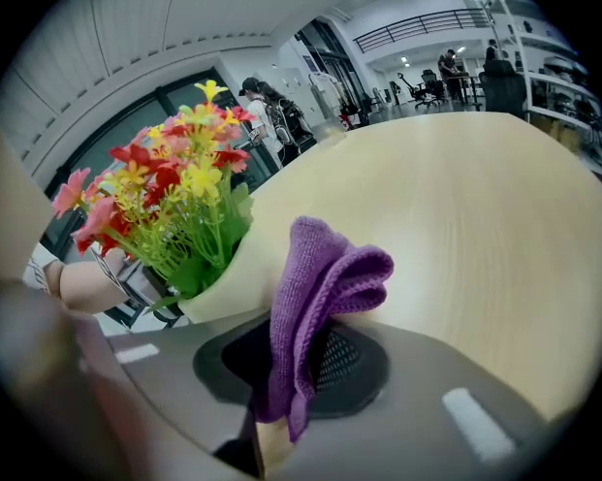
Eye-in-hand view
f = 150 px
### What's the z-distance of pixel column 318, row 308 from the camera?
It's 8.1 cm away.

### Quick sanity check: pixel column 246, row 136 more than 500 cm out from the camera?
nope

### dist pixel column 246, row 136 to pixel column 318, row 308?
Looks like 290.6 cm.

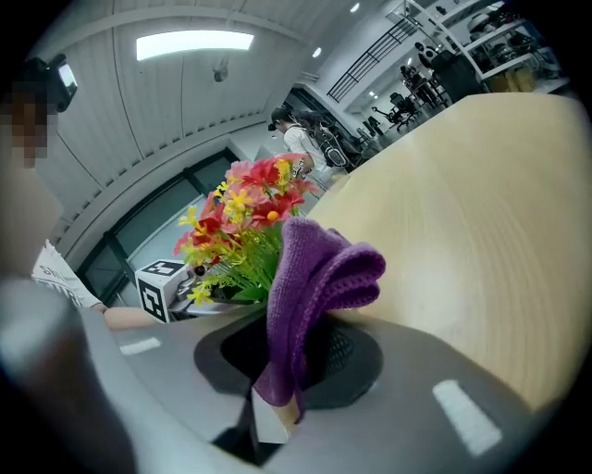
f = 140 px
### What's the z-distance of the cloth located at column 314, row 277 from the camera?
It's 7.7 cm away.

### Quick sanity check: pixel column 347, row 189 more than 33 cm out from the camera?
yep

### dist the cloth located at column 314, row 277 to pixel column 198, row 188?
Looks like 291.8 cm.

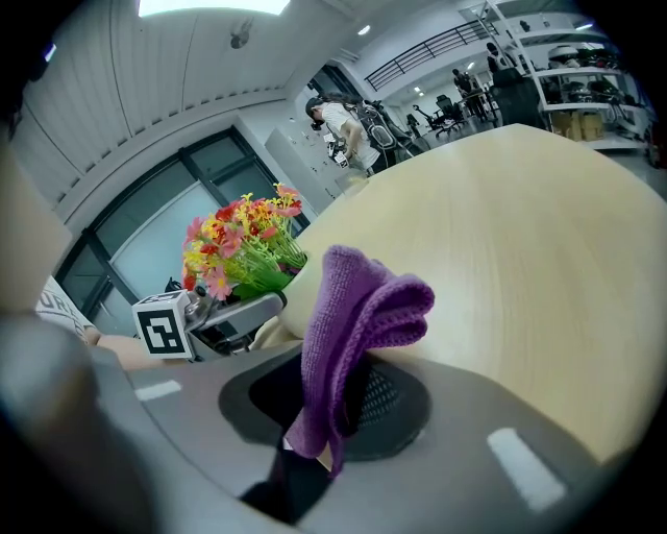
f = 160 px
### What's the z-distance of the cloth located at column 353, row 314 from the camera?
It's 8.2 cm away.

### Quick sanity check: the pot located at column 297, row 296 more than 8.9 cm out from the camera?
yep

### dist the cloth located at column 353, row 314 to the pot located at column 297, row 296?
Looks like 10.1 cm.

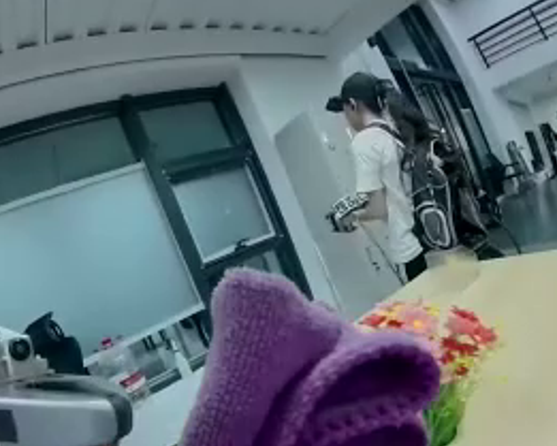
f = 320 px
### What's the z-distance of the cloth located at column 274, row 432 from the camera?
It's 6.6 cm away.

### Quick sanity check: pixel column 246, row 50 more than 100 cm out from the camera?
yep

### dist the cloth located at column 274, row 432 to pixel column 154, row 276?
Looks like 253.5 cm.

